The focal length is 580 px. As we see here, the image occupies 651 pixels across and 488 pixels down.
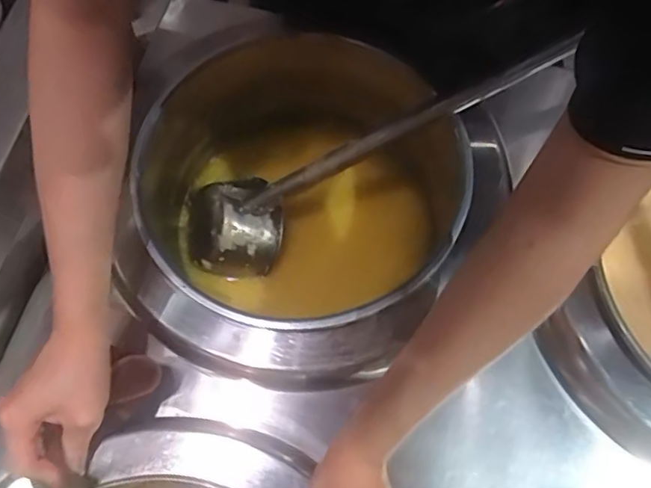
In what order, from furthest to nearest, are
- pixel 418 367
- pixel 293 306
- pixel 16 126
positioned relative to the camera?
pixel 293 306, pixel 16 126, pixel 418 367

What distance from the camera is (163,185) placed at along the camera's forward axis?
56.2cm

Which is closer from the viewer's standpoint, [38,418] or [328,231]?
[38,418]

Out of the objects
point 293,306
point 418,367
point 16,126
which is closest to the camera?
point 418,367

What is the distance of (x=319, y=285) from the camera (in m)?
0.598

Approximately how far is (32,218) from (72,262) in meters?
0.106

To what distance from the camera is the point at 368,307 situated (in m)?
0.445

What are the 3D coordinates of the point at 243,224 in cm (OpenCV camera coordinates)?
(-8.2, -1.9, 57.1)

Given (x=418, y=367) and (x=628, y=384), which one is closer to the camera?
(x=418, y=367)

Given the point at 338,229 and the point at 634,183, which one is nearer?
the point at 634,183

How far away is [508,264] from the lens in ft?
1.091

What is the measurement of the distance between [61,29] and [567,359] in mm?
446

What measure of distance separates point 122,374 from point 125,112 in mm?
194

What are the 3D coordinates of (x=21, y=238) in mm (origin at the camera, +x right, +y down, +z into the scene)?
(-244, -4, 458)

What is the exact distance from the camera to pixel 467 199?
18.90 inches

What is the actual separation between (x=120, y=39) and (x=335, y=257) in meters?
0.315

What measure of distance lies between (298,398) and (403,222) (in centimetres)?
23.6

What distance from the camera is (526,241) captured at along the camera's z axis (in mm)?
326

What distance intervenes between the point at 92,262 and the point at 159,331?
117 mm

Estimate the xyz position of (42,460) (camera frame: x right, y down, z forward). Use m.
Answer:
(-0.191, 0.146, 0.387)

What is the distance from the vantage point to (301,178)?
553 mm

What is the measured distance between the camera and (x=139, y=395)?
17.04 inches

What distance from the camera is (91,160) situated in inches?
15.10
